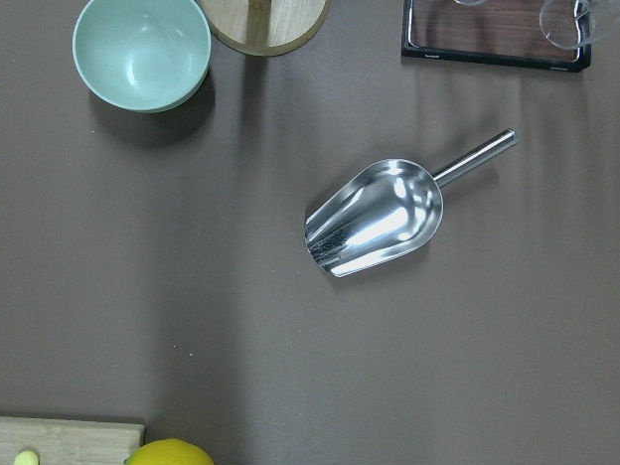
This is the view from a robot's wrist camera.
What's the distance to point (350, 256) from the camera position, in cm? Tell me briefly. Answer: The image puts point (350, 256) at a depth of 48.0 centimeters.
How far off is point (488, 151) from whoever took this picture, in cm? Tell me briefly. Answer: In camera coordinates, point (488, 151) has a depth of 45.6 centimeters.
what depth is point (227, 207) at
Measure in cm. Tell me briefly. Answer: The camera sees point (227, 207) at a depth of 49.6 centimeters.
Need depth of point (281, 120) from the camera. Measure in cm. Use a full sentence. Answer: Relative to the camera, point (281, 120) sits at a depth of 50.4 centimeters.
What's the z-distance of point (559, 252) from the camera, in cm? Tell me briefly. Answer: Point (559, 252) has a depth from the camera of 50.7 centimeters.
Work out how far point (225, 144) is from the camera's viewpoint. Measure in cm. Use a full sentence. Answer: The estimated depth of point (225, 144) from the camera is 50.0 centimeters.
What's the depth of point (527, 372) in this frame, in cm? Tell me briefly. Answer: The range from the camera to point (527, 372) is 49.6 centimeters.
